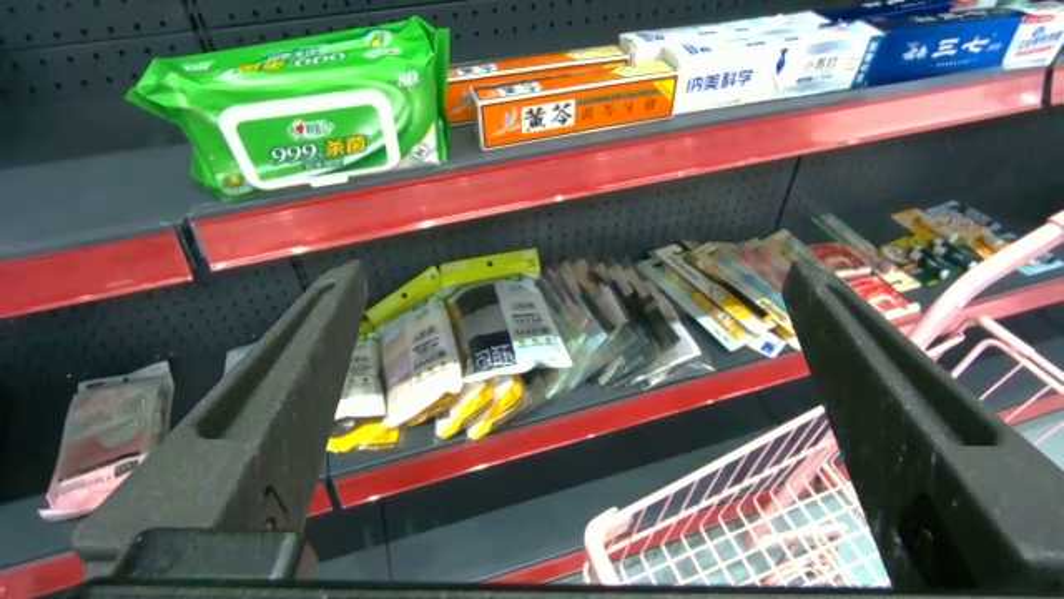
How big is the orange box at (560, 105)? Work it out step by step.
Physical size ≈ 17.9 cm
Edges: (477, 119), (674, 88)
Size in the image = √((674 − 477)² + (119 − 88)²) = 199 px
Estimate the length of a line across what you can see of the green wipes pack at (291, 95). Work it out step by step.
Physical size ≈ 10.1 cm
Edges: (283, 41), (306, 183)
Size in the image = √((306 − 283)² + (183 − 41)²) = 144 px
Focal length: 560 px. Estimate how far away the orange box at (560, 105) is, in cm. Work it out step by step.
Distance = focal length × physical size ÷ size in the image = 560 × 17.9 ÷ 199 = 50.4 cm
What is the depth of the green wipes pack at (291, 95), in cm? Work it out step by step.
Distance = focal length × physical size ÷ size in the image = 560 × 10.1 ÷ 144 = 39.3 cm
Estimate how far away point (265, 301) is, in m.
0.82
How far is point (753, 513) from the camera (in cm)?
103.1
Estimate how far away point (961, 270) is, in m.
0.94
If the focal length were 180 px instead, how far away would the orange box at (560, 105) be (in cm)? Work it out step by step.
Distance = focal length × physical size ÷ size in the image = 180 × 17.9 ÷ 199 = 16.2 cm
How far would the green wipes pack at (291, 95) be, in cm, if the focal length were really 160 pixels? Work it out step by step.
Distance = focal length × physical size ÷ size in the image = 160 × 10.1 ÷ 144 = 11.2 cm
